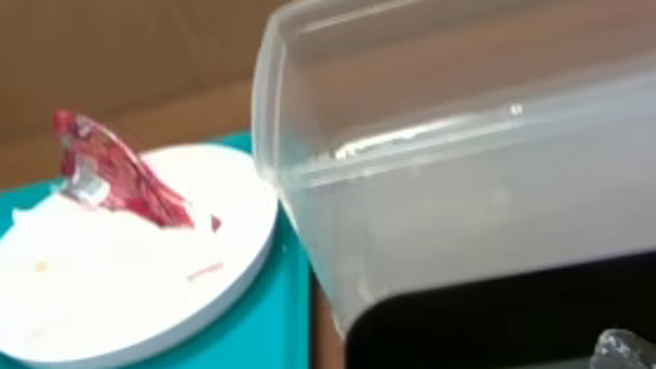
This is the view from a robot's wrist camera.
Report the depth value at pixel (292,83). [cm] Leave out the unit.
41.9
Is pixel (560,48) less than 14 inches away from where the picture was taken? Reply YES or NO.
NO
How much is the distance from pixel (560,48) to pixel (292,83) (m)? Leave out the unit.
0.164
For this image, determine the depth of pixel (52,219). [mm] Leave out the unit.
487
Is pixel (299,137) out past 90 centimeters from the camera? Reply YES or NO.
NO
